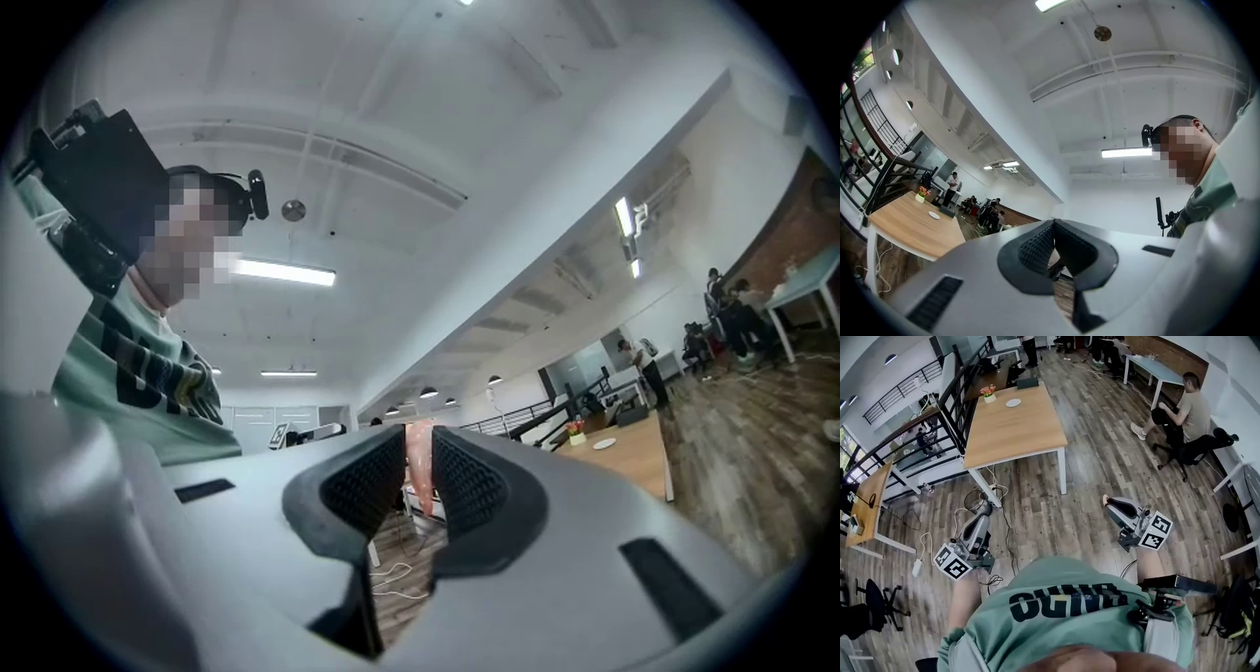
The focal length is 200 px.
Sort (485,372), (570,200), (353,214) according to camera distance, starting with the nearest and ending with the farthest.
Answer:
1. (570,200)
2. (353,214)
3. (485,372)

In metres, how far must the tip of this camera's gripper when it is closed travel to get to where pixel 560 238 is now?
1.694

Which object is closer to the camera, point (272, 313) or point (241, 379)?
point (272, 313)

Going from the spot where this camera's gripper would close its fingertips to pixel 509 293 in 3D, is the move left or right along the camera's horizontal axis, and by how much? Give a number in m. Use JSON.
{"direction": "right", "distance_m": 0.844}

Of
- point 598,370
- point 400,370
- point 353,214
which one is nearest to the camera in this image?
point 353,214

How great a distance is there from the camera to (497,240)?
1.719 meters

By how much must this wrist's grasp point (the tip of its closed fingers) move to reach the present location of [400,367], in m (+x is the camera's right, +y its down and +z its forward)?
(-0.314, 0.524, 3.147)

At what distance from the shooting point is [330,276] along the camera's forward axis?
1.962 metres

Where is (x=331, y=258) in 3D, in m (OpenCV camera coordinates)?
(-1.323, -1.111, 2.703)

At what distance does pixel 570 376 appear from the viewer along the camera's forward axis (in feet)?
22.528

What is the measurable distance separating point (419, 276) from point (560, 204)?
6.793 ft

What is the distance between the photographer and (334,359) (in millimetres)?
5644

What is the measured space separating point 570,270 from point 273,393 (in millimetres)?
7933

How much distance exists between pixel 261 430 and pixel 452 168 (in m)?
6.351

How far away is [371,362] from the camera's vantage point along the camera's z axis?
4603 millimetres

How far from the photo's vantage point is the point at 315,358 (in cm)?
528.8

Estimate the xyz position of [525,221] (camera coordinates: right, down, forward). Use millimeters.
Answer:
(904, -966, 1468)

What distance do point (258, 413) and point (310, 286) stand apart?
3733mm

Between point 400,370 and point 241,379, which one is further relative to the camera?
point 241,379

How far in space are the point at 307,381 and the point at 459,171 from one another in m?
5.740

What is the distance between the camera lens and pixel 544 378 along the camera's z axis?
23.114 ft

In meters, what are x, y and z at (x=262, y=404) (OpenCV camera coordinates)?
(-4.033, 1.868, 4.128)

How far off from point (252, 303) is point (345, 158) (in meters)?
3.048

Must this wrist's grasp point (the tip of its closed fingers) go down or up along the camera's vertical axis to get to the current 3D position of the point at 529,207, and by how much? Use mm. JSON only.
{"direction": "up", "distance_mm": 1130}

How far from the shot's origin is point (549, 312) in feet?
19.188

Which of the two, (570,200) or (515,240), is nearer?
(570,200)

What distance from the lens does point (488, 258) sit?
5.937 ft
